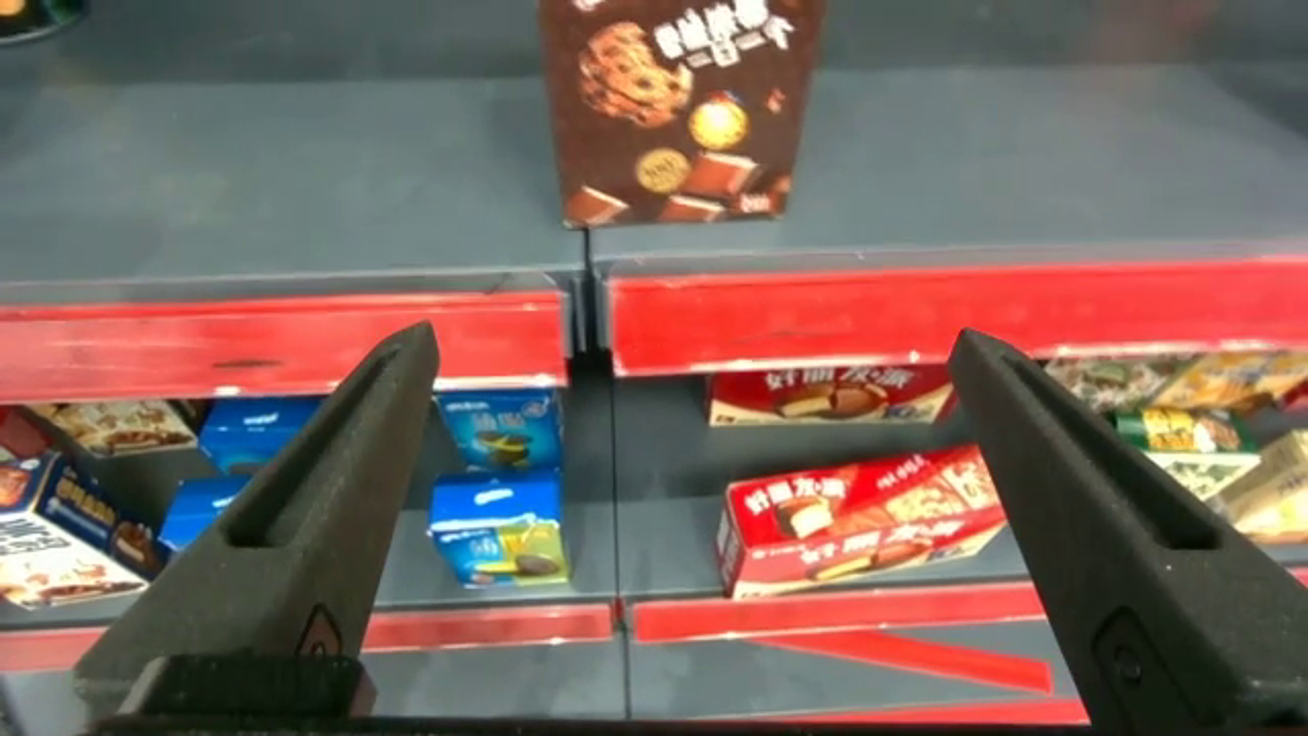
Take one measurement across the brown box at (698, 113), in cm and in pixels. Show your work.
Real size ≈ 9.5 cm
Edges: (552, 113), (802, 113)
Size in pixels = 802 − 552 = 250 px
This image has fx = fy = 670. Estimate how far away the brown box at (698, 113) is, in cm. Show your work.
Distance = focal length × real size ÷ size in pixels = 670 × 9.5 ÷ 250 = 25.5 cm
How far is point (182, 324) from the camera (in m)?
0.256
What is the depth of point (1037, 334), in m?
0.290
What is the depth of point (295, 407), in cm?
55.2
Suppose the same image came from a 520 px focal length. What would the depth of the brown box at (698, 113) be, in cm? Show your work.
Distance = focal length × real size ÷ size in pixels = 520 × 9.5 ÷ 250 = 19.8 cm
